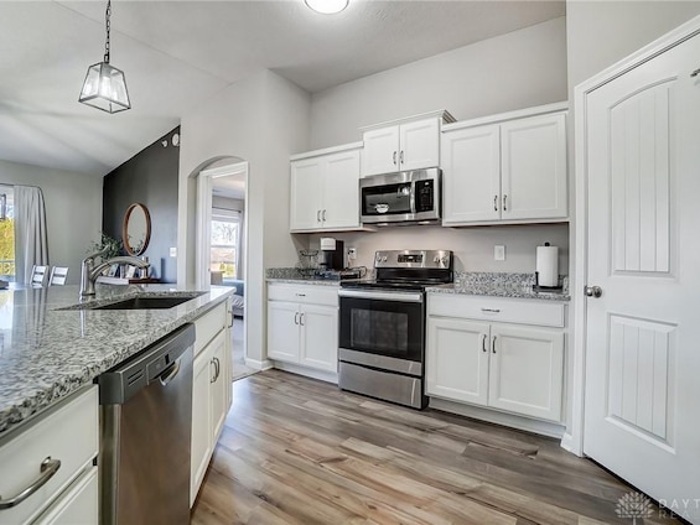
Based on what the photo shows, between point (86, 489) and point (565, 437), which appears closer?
point (86, 489)

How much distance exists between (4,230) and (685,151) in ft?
25.3

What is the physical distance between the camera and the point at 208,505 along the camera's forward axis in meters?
1.55

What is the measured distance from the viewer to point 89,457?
0.74 m

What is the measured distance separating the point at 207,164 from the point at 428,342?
318cm

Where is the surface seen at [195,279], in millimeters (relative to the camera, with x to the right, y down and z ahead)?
(-1890, 203, 4353)

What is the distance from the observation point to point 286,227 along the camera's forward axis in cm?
366

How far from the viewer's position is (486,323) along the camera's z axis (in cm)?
229

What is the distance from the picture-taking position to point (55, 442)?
623 mm

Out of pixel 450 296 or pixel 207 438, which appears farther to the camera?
pixel 450 296

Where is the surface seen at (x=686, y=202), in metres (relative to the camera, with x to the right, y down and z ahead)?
(1.42, -0.25, 1.45)

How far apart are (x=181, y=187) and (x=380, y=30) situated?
283cm

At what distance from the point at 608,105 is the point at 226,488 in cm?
268

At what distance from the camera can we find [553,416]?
6.83 feet

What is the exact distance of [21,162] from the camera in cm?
552

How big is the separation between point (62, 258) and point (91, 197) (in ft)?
3.74

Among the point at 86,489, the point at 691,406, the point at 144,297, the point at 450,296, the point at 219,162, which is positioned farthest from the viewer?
the point at 219,162

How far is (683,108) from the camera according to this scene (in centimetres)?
147

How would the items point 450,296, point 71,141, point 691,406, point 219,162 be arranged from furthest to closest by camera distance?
point 71,141, point 219,162, point 450,296, point 691,406

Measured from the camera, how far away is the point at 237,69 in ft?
11.4

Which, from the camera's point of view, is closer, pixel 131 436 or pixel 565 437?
pixel 131 436

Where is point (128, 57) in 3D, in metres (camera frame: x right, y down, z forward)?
(-2.05, -1.90, 3.30)

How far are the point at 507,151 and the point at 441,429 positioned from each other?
1.94m
